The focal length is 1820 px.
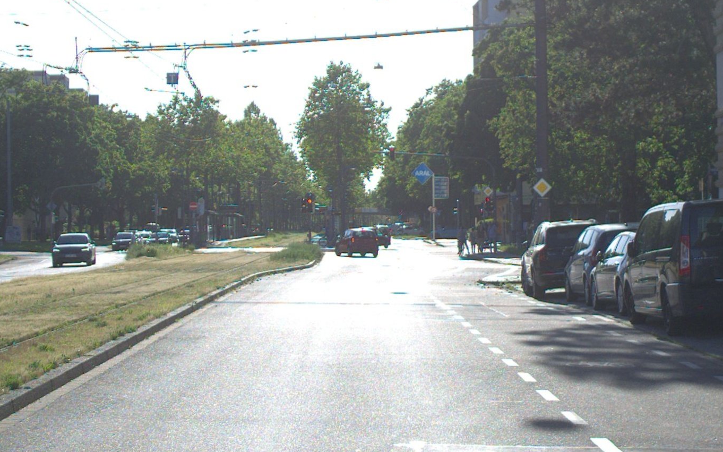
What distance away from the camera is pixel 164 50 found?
5378 cm

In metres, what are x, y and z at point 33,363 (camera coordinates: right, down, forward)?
(-3.41, 1.42, 18.89)

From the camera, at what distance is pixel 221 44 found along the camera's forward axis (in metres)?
53.3

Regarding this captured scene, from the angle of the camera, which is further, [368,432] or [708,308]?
[708,308]

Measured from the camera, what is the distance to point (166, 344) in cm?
2401

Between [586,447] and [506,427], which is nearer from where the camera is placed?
[586,447]

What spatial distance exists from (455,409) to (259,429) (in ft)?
7.82

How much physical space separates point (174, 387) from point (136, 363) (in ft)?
10.4

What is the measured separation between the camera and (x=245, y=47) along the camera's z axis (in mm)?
53849

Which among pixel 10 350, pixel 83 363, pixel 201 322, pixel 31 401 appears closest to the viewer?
pixel 31 401

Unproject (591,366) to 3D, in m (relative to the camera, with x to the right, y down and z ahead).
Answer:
(2.64, 1.60, 20.93)

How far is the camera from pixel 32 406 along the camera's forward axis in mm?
15092

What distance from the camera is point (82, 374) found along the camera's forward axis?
17867 millimetres

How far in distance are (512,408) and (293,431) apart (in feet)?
8.92

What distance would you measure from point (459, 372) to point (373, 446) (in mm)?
6707

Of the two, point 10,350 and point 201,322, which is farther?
point 201,322

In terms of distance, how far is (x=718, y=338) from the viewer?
2549 centimetres

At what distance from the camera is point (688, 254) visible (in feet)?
82.5

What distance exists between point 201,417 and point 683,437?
13.1 ft

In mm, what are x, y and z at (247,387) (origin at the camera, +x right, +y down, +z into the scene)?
(-1117, 1575, 17843)

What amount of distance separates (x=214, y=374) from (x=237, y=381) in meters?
0.82

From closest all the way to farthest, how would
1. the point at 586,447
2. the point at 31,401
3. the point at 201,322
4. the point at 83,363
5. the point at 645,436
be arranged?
1. the point at 586,447
2. the point at 645,436
3. the point at 31,401
4. the point at 83,363
5. the point at 201,322

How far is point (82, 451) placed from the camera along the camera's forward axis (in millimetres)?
12777
